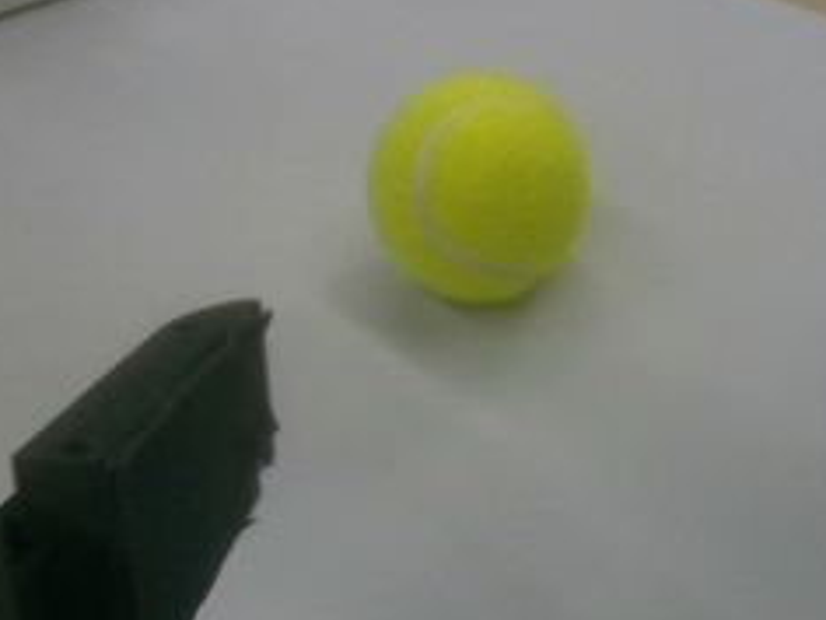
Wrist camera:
i need the depth for the ball
In centimetres, please. Leave out the unit.

20.0

Width of the ball please. In centimetres, please. Leave out the unit.

6.2

